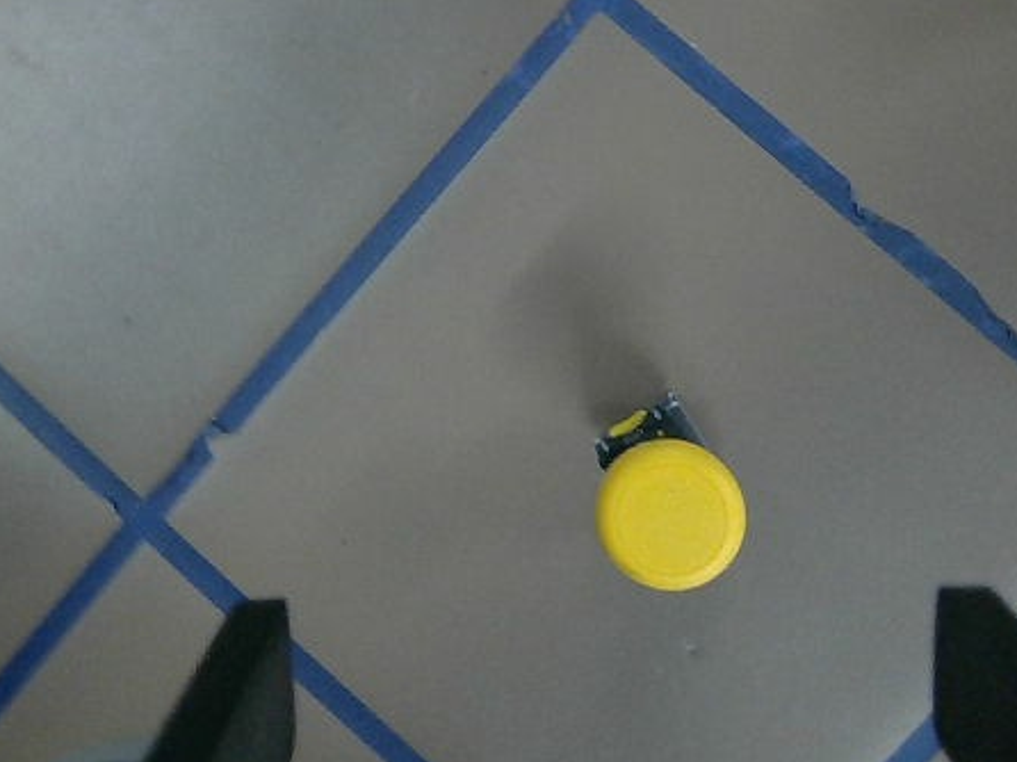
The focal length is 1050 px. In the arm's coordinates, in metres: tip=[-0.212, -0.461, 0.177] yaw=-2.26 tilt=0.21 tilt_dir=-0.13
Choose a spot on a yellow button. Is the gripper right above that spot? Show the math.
Yellow button: pixel (671, 503)
Going straight down, the gripper lands at: (625, 498)
Offset right in the image ≈ 0.012 m
Offset up in the image ≈ -0.002 m
Image right, in the arm's axes = (cos(yaw), sin(yaw)) = (cos(-2.26), sin(-2.26)) = (-0.636, -0.772)
Image up, in the arm's axes = (-sin(yaw), cos(yaw)) = (0.772, -0.636)
Move = offset right × image right + offset up × image up = 0.012 × (-0.636, -0.772) + (-0.002) × (0.772, -0.636) = (-0.009, -0.008) m
Goal = tip + move = (-0.212, -0.461) + (-0.009, -0.008) = (-0.221, -0.469) m
Distance to move = √((-0.009)² + (-0.008)²) = 0.012 m
Lined up (within 0.02 m)? 0.012 < 0.02, so yes
